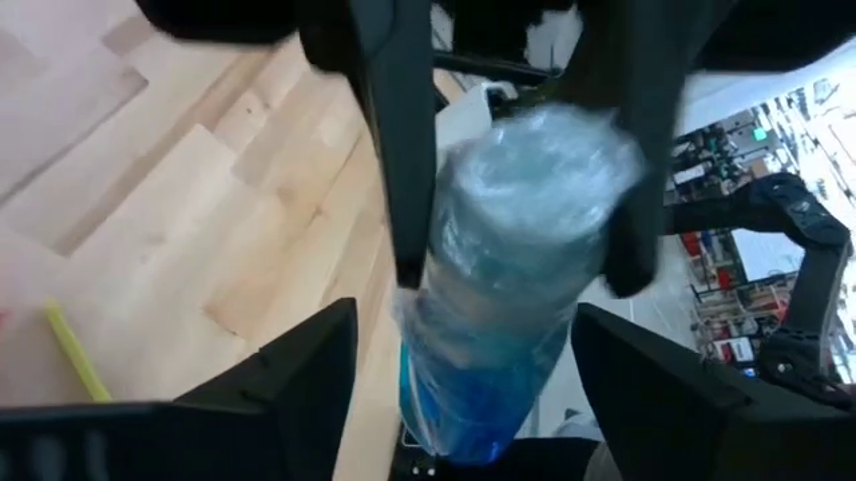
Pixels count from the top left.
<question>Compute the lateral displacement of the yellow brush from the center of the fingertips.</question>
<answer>Left by 23.0cm</answer>
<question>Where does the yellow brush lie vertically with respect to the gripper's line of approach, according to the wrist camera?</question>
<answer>Down by 9.8cm</answer>
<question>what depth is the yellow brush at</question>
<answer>26.3cm</answer>
